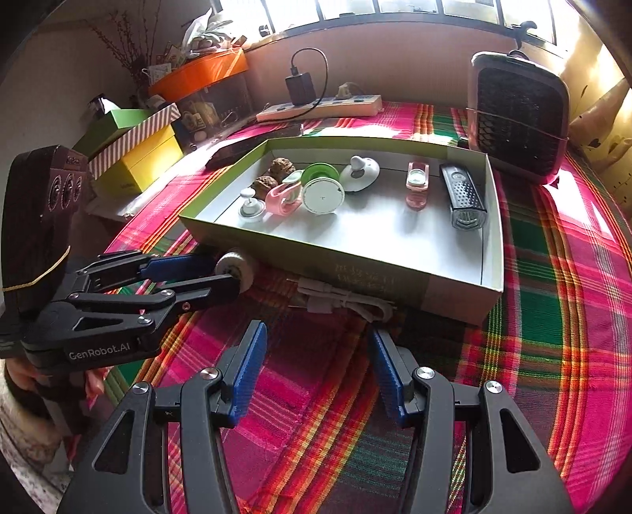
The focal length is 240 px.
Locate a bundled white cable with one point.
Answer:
(343, 302)

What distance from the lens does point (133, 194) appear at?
413 mm

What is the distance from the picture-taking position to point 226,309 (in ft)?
0.526

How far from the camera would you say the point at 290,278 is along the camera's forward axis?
0.539 feet

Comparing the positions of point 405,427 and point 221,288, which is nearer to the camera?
point 405,427

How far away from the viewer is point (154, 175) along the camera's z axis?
0.415 metres

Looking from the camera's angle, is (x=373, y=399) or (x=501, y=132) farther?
(x=501, y=132)

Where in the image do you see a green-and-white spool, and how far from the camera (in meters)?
(322, 185), 0.176 meters

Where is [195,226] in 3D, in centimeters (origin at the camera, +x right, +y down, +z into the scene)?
(-9.9, -3.2, 18.4)

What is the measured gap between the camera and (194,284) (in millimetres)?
130

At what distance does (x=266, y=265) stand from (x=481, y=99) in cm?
25.8

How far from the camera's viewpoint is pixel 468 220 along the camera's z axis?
14.5 centimetres

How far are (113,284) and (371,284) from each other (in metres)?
0.178

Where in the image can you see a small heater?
(518, 122)

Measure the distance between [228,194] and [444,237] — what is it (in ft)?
0.672

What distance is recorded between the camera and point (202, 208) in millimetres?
209

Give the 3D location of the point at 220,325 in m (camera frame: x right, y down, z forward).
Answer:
(-0.063, 0.041, 0.152)

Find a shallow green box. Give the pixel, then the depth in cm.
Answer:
(490, 237), 12.6 cm

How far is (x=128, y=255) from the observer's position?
0.510ft

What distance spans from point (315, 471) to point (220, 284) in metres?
0.118

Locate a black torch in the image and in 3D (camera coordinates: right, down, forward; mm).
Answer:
[464, 197], at (107, -48, 144)

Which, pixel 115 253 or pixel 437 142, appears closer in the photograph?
pixel 115 253

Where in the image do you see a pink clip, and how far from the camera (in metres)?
(416, 183), 0.165 metres
